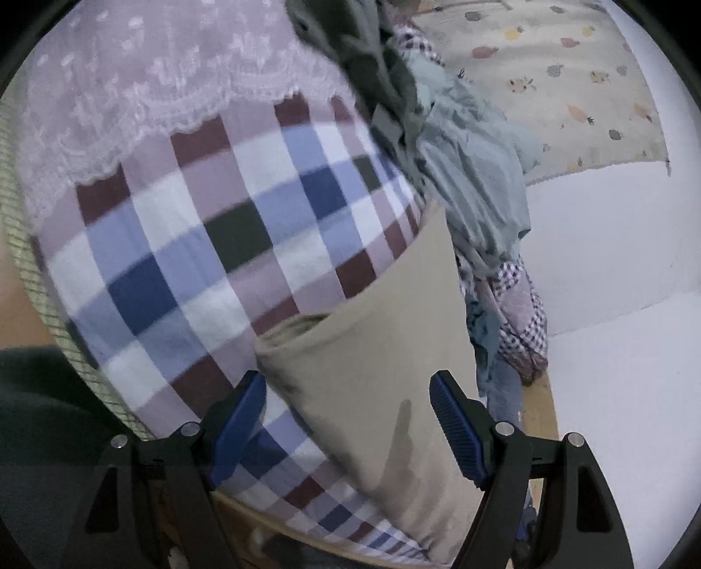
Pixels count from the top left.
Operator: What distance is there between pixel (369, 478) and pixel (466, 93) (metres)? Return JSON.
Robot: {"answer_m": 0.945}
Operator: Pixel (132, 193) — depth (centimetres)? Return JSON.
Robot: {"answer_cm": 7.6}
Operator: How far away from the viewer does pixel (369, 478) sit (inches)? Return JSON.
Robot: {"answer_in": 6.0}
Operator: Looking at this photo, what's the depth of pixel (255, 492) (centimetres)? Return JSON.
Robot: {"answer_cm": 12.1}
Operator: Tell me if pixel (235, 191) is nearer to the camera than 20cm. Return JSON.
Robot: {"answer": true}
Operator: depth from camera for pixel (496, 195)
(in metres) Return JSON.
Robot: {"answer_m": 0.510}
